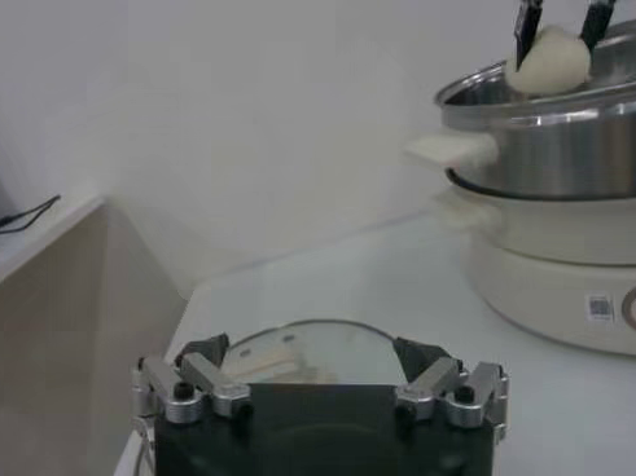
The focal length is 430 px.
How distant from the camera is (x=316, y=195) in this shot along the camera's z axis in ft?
2.319

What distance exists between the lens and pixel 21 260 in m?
0.488

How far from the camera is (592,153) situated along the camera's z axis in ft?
0.957

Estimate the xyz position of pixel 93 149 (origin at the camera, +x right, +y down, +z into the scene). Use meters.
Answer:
(-0.363, -0.143, 0.669)

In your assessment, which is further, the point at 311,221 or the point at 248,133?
the point at 311,221

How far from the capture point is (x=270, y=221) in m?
0.725

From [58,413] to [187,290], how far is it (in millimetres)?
431

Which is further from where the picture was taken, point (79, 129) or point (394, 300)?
point (79, 129)

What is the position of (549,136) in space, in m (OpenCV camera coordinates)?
(0.160, -0.070, 0.302)

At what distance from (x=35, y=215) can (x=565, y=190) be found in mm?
706

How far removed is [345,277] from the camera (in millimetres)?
611

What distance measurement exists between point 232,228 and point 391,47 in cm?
37.8

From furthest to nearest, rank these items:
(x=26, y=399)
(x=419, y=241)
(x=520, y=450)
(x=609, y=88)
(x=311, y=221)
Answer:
(x=26, y=399) → (x=311, y=221) → (x=419, y=241) → (x=520, y=450) → (x=609, y=88)

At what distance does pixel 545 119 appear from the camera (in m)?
0.299

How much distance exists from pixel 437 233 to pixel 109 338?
2.100 feet

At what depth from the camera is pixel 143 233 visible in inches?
28.65

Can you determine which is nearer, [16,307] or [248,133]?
[248,133]

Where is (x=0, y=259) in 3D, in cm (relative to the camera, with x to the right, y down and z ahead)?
(-37.2, 2.5, 47.6)

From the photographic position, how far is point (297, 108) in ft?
2.136

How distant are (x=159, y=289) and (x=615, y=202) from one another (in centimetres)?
69.5

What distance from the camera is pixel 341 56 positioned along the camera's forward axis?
2.045ft

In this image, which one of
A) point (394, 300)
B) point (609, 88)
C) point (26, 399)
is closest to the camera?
point (609, 88)

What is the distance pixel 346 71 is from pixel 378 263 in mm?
285
